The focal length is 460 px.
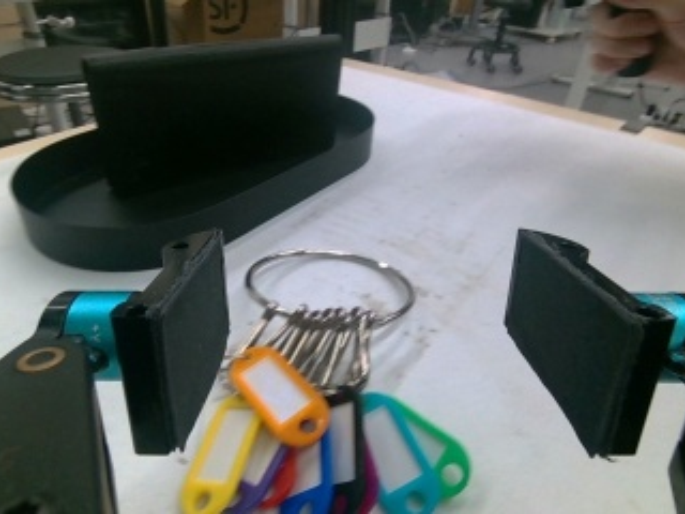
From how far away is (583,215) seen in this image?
1.143 feet

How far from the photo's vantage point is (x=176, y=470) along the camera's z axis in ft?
0.545

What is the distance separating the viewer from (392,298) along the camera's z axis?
255 mm

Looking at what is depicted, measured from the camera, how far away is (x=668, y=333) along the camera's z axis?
70 millimetres

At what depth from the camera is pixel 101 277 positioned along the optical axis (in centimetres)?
25.2

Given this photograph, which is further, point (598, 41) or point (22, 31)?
point (22, 31)

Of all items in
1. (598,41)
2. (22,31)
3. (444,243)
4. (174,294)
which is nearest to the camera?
(174,294)

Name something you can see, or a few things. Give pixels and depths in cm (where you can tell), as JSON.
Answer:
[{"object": "steel ring", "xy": [328, 283]}, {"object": "black oval tray", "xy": [88, 230], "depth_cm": 23.9}]

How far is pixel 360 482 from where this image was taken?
15.3 cm

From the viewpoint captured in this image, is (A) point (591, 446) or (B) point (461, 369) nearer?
(A) point (591, 446)

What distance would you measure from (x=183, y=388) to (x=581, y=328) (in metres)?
0.070

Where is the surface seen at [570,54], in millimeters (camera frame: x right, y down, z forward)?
(1927, -1713, 3958)

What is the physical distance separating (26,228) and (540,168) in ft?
1.293

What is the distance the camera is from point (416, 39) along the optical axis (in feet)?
13.055

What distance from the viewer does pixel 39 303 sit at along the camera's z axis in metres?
0.232

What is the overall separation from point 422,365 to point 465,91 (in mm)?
524

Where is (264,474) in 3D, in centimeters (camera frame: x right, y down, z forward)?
(-2.7, 7.4, 15.7)

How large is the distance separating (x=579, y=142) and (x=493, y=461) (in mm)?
397
